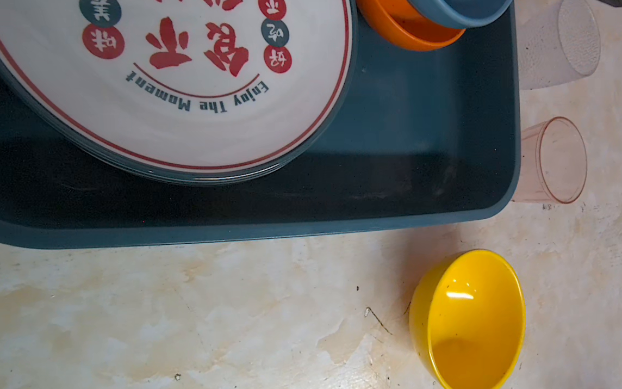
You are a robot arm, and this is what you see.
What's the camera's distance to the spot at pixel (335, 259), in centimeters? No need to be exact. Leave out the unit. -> 29
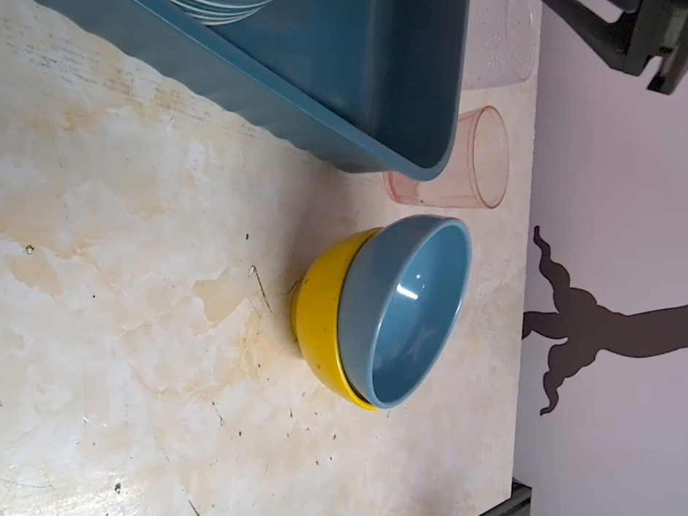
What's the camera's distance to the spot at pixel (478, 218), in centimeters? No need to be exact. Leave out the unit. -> 62
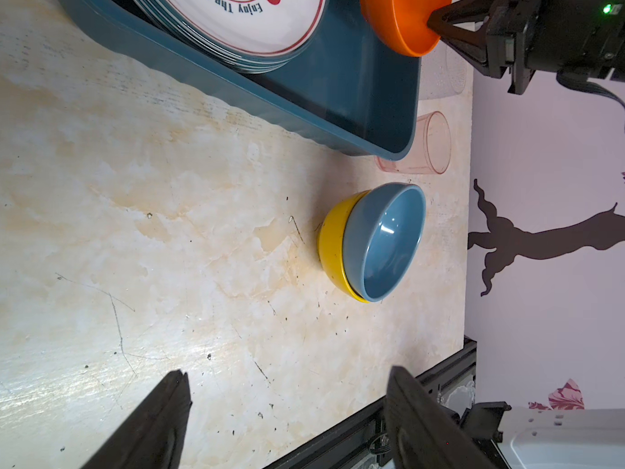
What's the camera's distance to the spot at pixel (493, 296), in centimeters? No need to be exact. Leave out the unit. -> 75
